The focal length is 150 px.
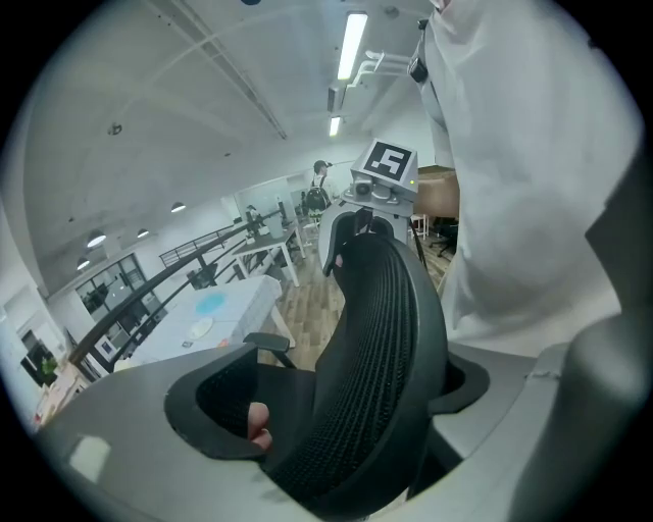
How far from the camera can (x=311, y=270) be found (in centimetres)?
265.3

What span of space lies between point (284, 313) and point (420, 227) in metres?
3.367

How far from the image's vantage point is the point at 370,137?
4.431 metres

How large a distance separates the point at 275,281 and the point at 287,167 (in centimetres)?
524.6

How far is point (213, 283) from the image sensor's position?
1628 mm

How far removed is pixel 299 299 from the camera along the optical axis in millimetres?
2001

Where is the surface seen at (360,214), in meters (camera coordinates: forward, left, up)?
(0.207, -0.042, 0.068)

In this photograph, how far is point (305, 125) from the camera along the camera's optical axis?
3701 millimetres

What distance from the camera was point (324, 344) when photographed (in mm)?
1318

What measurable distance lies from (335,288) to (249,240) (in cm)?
150.3

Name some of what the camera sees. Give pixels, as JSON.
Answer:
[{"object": "backrest", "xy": [380, 366]}]

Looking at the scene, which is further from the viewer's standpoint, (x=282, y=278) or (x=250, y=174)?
(x=250, y=174)

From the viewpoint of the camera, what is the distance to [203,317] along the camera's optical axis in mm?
715

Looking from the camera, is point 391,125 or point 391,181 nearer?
point 391,181

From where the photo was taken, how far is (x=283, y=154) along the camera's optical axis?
460.4 cm

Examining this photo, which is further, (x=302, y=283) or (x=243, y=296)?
(x=302, y=283)

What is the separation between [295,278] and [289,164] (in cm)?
462.1

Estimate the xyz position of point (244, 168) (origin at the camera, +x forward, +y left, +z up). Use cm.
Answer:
(461.9, 308.9, 340.6)
